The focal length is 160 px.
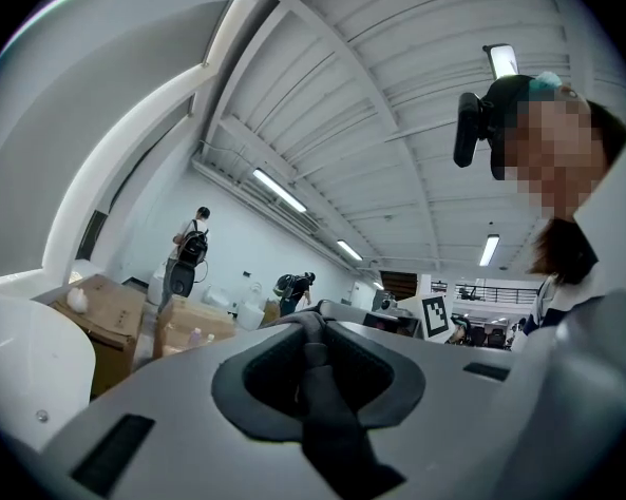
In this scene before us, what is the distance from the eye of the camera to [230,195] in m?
3.154

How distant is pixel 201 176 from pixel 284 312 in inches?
123.89

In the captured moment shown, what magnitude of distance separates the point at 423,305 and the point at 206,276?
11.612 feet

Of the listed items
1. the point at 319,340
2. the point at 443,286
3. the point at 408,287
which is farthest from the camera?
the point at 408,287

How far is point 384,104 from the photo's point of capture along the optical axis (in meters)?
0.983

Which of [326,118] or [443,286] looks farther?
[443,286]

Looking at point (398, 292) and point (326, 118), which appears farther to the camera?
point (398, 292)

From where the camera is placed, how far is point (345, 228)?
3.310m

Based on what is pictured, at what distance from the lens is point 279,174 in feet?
8.327

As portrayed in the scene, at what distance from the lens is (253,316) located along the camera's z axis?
2.954 metres

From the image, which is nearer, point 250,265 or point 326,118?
point 326,118

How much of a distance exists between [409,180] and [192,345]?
271.0 cm

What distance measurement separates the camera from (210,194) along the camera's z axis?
2856 millimetres

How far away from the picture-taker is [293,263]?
4.310 meters

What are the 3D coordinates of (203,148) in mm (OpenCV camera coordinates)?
(-1980, -1825, 2210)

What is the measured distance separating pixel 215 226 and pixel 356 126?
120.41 inches

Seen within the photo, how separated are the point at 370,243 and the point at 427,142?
9.307 ft

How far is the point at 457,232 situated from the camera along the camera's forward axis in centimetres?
226.6

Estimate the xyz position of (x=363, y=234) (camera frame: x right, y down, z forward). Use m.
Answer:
(1.218, -0.365, 3.708)

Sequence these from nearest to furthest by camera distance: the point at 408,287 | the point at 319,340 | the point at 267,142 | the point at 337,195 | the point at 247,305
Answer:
the point at 319,340 → the point at 267,142 → the point at 337,195 → the point at 247,305 → the point at 408,287

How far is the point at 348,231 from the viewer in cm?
340.2

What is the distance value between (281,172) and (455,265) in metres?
4.287

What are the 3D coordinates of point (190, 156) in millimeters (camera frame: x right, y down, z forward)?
(-2156, -1630, 2122)
